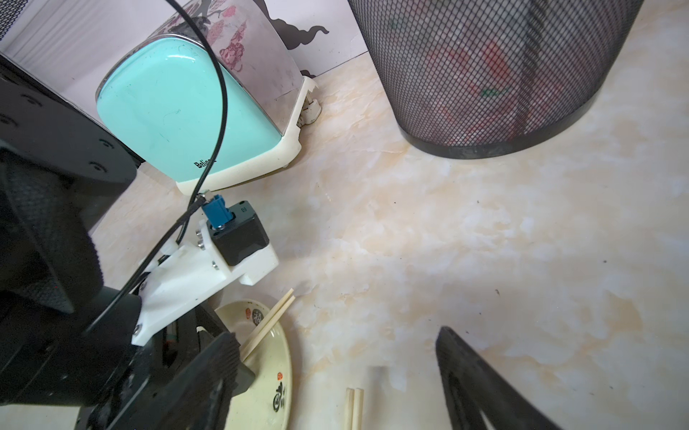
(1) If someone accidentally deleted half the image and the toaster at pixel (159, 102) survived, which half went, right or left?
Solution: Right
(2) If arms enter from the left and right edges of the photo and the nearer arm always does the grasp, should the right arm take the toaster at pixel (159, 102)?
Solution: No
